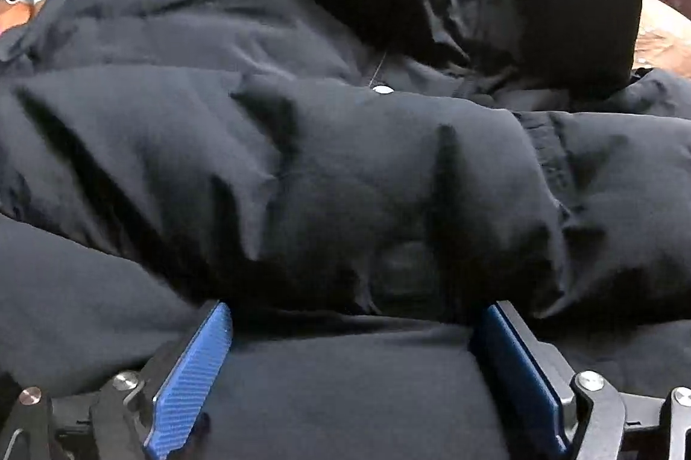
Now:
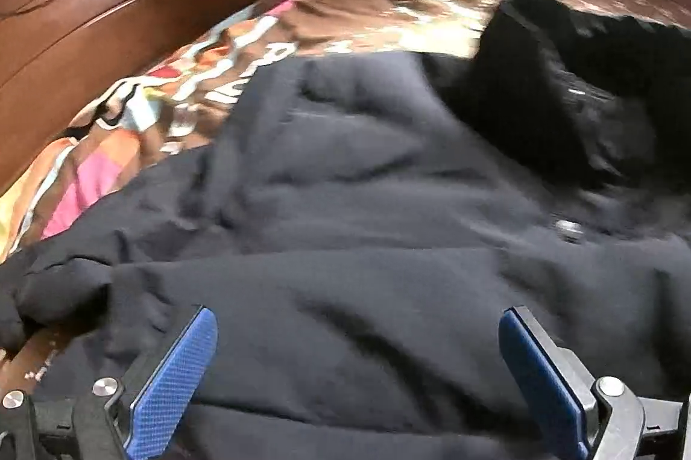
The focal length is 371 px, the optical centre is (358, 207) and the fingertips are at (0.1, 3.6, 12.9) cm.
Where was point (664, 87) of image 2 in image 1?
out of view
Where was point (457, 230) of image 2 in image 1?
[222, 56]
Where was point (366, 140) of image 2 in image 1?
out of view
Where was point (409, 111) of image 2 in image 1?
out of view
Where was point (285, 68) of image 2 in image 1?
out of view
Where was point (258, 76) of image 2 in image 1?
out of view
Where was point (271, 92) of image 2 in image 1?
out of view
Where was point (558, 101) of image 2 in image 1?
out of view
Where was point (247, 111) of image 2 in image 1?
out of view
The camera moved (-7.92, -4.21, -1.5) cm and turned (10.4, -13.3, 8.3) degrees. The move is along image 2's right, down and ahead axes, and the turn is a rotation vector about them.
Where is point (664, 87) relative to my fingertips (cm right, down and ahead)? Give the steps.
In image 1: out of view, so can't triangulate
Depth ≈ 18.6 cm
Right of the camera ≈ 21.8 cm
Down from the camera ≈ -8.6 cm
Offset = (right, down, depth) - fingertips = (21.8, -8.6, 18.6) - (0.1, 3.6, 12.9) = (21.7, -12.2, 5.7) cm
Between the fingers? no
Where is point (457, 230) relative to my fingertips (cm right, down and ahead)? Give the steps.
In image 1: (222, 56)
Lens distortion: too large to triangulate
Depth ≈ 18.3 cm
Right of the camera = (x - centre x) * depth / focal length = (457 - 358) * 18.3 / 371 = 4.9 cm
Down from the camera = (y - centre y) * depth / focal length = (230 - 207) * 18.3 / 371 = 1.1 cm
Offset = (right, down, depth) - fingertips = (4.9, 1.1, 18.3) - (0.1, 3.6, 12.9) = (4.8, -2.5, 5.4) cm
Between the fingers? no
